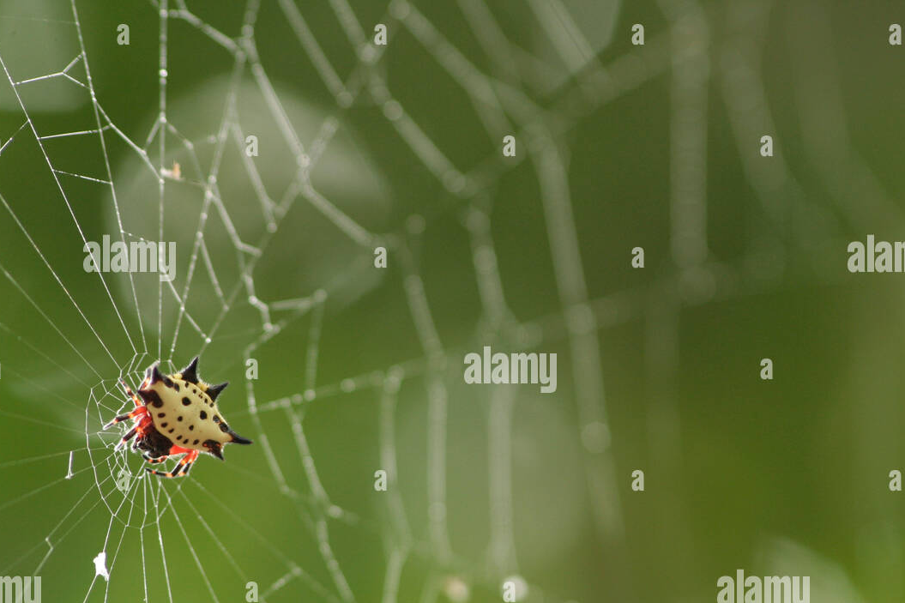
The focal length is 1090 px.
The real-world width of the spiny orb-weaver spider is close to 0.01 meters.
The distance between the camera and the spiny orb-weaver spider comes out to 0.08 meters.
